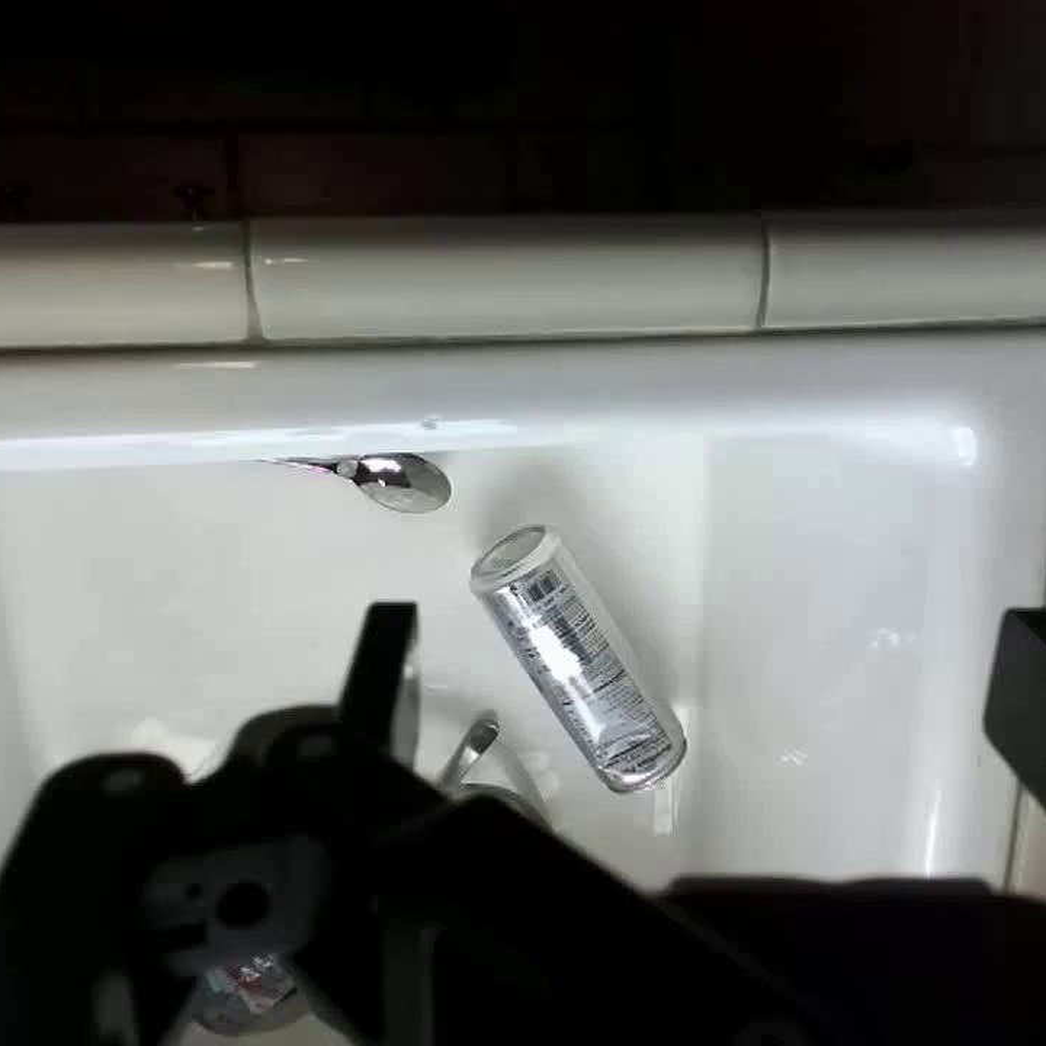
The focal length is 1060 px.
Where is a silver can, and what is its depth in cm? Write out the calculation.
Location: (580, 663)
Endpoints: (500, 540), (661, 784)
Size in pixels = √((661 − 500)² + (784 − 540)²) = 292 px
Actual size ≈ 15.7 cm
Distance from the camera = focal length × actual size / size in pixels = 1060 × 15.7 / 292 = 57.0 cm
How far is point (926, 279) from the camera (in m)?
0.32
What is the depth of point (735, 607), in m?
0.52
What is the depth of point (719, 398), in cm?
31.9
